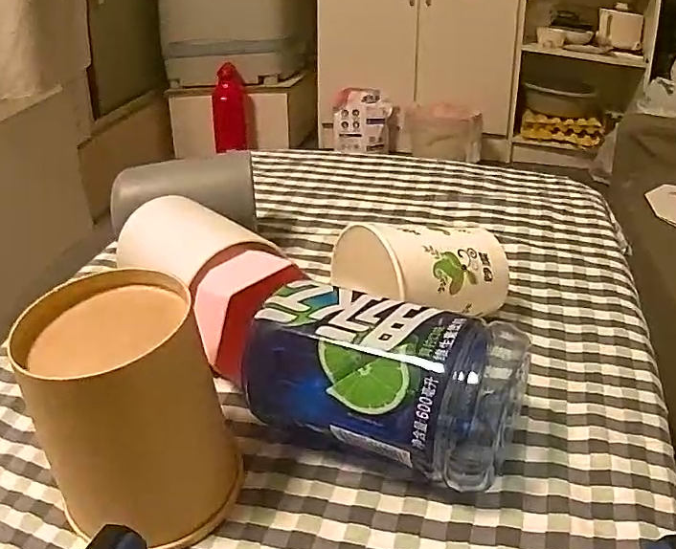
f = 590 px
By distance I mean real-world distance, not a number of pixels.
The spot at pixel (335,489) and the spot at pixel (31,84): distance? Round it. 5 ft
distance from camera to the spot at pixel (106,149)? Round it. 6 ft
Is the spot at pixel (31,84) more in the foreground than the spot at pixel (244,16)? Yes
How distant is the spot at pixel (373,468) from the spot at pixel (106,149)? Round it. 6 ft
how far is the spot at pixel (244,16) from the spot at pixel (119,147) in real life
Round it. 2 ft
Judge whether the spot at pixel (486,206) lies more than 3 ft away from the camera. No
